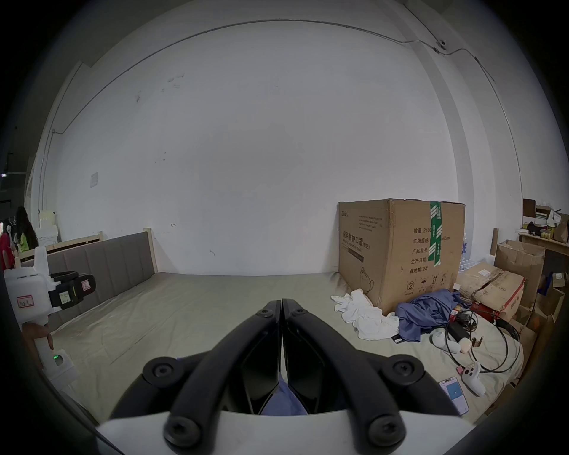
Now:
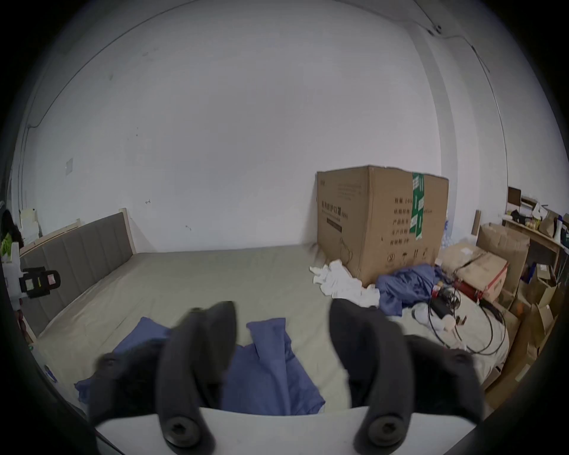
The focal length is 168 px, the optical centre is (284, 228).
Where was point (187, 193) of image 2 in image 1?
[212, 219]
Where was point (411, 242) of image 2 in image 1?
[430, 269]
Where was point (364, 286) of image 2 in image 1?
[385, 314]
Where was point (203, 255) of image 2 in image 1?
[226, 280]
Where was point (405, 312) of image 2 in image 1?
[423, 338]
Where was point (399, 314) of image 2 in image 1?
[417, 339]
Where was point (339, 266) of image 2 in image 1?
[360, 295]
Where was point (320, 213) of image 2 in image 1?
[341, 243]
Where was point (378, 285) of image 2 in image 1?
[398, 312]
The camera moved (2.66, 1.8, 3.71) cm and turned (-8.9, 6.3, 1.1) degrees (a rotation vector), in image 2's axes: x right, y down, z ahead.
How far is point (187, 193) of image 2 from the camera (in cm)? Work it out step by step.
Match in image 1: (212, 219)
Lens distortion: too large to triangulate
Depth ≈ 101.4 cm
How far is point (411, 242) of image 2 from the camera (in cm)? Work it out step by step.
Match in image 1: (430, 269)
Lens distortion: too large to triangulate
Depth ≈ 59.2 cm
